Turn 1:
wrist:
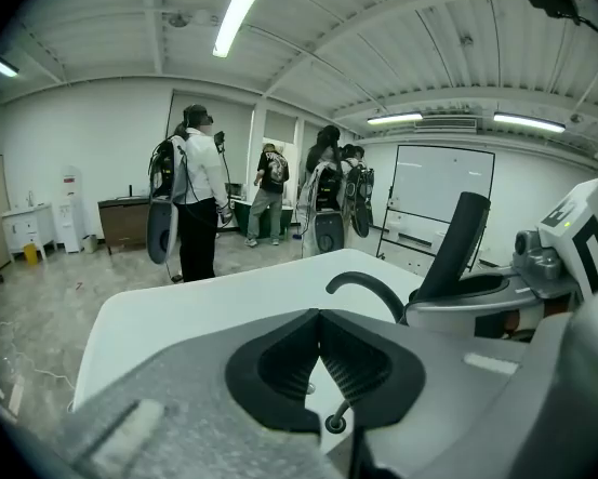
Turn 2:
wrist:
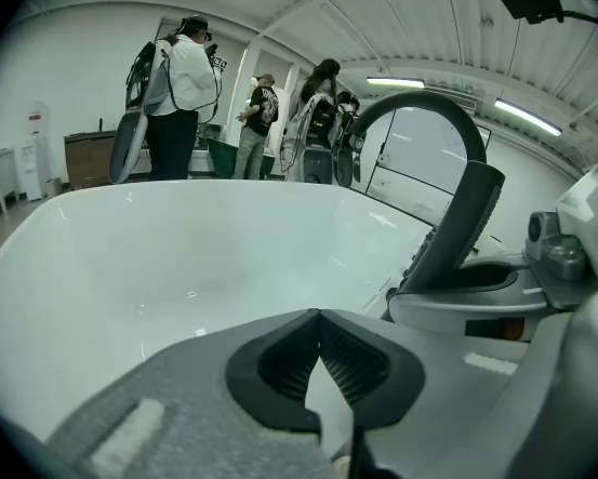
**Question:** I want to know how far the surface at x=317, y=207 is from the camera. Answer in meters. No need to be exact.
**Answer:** It's about 0.94 m away.

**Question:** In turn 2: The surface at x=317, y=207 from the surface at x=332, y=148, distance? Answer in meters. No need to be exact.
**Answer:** Estimated: 0.63 m.

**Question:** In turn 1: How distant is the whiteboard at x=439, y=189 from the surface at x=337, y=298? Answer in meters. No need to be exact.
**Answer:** Somewhere around 1.76 m.

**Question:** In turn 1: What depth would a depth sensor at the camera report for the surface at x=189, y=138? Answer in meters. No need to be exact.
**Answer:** It's about 0.83 m away.

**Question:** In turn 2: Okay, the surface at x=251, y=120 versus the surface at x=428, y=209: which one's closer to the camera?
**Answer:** It's the surface at x=251, y=120.

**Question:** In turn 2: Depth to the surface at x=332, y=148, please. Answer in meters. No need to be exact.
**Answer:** It's about 1.20 m away.

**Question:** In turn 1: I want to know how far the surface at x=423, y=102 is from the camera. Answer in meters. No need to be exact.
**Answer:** I'd estimate 1.61 m.

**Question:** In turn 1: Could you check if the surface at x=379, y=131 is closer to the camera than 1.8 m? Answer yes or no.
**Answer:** No

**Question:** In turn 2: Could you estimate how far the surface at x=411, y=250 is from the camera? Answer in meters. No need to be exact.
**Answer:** Somewhere near 0.75 m.

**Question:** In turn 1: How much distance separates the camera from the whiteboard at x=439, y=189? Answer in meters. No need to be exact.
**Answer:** Its depth is about 1.39 m.

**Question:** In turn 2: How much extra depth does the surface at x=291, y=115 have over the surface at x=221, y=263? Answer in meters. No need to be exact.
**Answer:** by 0.47 m

